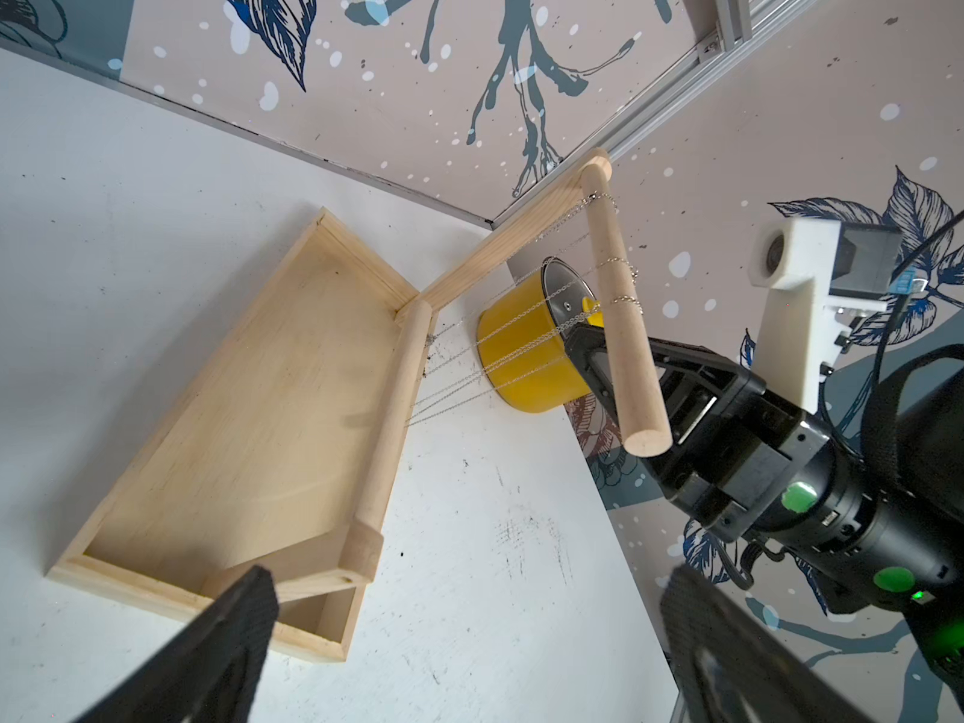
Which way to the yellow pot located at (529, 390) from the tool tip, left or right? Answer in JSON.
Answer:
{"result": "right"}
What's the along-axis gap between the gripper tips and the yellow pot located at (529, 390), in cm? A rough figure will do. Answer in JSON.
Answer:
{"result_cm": 37}
